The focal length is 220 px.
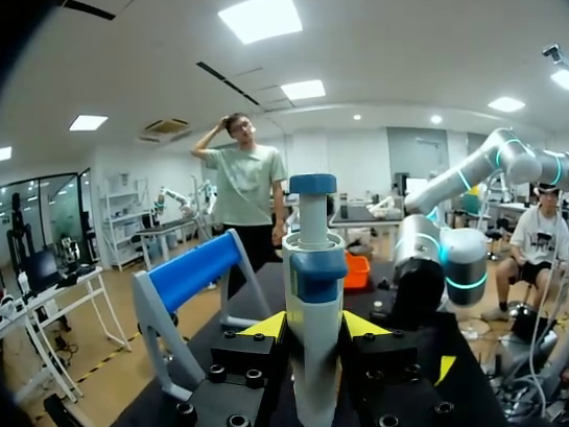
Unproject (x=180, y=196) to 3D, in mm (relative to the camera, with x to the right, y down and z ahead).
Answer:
(-1412, -243, 2758)

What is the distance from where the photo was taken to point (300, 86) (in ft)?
9.369

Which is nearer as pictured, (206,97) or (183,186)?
(206,97)

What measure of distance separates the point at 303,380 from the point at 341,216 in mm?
2211

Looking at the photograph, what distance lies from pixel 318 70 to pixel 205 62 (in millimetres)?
1434

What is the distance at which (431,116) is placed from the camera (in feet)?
12.045

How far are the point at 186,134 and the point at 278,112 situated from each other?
81.28 inches

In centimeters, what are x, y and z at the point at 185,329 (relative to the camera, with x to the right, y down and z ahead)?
(-94.9, 102.8, 169.5)

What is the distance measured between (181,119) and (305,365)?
4357 mm

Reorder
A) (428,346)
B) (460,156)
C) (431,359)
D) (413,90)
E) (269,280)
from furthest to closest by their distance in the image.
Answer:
1. (460,156)
2. (413,90)
3. (269,280)
4. (428,346)
5. (431,359)

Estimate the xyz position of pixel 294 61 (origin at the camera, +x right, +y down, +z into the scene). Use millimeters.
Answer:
(60, -1829, 2199)

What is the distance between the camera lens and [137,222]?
13.527 ft

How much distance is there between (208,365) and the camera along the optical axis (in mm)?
391

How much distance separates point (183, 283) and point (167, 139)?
5212 millimetres

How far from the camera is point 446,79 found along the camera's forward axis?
2132 mm

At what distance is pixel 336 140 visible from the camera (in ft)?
17.456

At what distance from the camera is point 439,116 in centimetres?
362.4

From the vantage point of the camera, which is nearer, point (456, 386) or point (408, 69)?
point (456, 386)

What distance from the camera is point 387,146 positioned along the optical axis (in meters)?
5.046

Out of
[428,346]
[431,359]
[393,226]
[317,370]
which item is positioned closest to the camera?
[317,370]

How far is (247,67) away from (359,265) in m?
2.558

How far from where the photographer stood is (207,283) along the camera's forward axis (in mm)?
373

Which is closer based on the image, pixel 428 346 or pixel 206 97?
pixel 428 346
